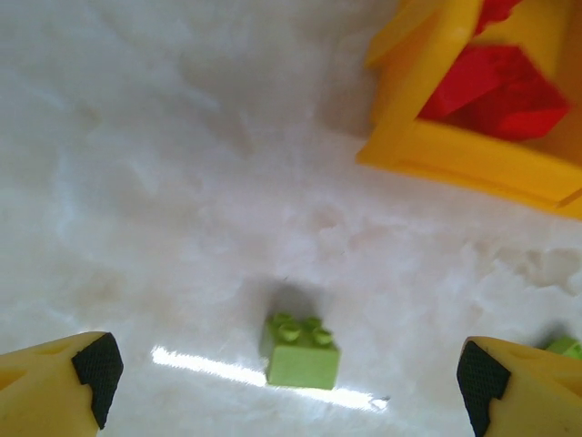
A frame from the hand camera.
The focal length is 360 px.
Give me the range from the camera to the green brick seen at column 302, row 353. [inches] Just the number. 6.2
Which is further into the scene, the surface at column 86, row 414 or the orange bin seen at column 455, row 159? orange bin seen at column 455, row 159
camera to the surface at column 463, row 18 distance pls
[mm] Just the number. 106
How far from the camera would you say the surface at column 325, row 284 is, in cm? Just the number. 19.0
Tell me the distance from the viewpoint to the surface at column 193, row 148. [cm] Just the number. 17.1
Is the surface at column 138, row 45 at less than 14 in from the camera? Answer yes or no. yes
